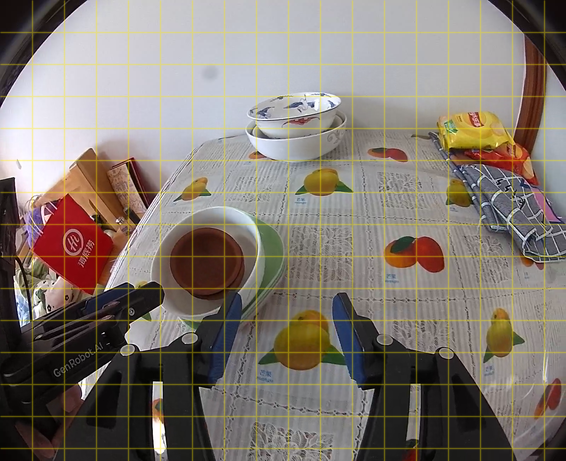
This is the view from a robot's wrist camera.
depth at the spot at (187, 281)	19.0 centimeters.
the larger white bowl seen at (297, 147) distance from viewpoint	33.3 centimeters.
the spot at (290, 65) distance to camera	37.3 centimeters.
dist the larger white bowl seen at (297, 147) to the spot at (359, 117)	24.0 centimeters.
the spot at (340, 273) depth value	24.2 centimeters.
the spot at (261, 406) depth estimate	16.4 centimeters.
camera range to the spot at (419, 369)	6.1 centimeters.
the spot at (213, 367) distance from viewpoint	6.8 centimeters.
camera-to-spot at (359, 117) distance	44.0 centimeters.
